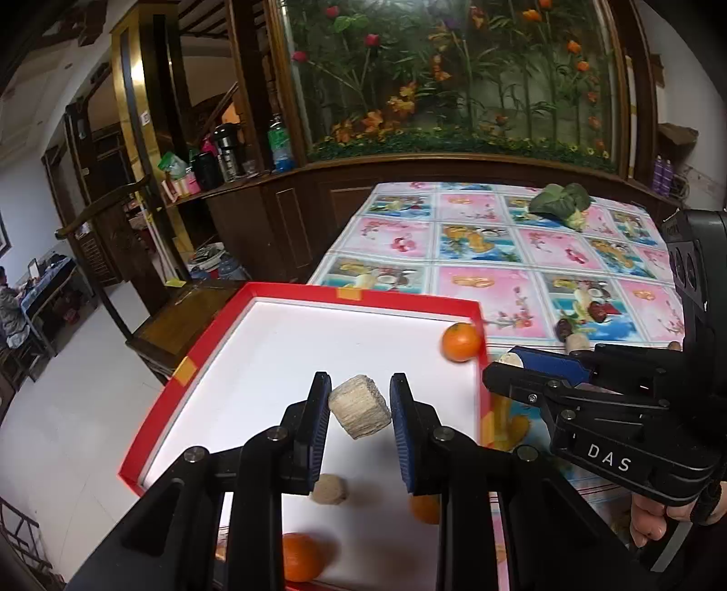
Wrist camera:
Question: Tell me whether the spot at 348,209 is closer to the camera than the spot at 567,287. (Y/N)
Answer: N

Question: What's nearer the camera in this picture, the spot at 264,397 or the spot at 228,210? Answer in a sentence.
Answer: Comparing the spot at 264,397 with the spot at 228,210, the nearer to the camera is the spot at 264,397.

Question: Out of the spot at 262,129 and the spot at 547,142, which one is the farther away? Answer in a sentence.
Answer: Comparing the spot at 262,129 with the spot at 547,142, the object at greater depth is the spot at 262,129.

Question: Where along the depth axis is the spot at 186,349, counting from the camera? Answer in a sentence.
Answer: Judging by eye, the spot at 186,349 is 27.9 inches from the camera.

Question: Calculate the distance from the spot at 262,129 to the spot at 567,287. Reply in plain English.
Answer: Straight-line distance, the spot at 262,129 to the spot at 567,287: 62.4 inches.

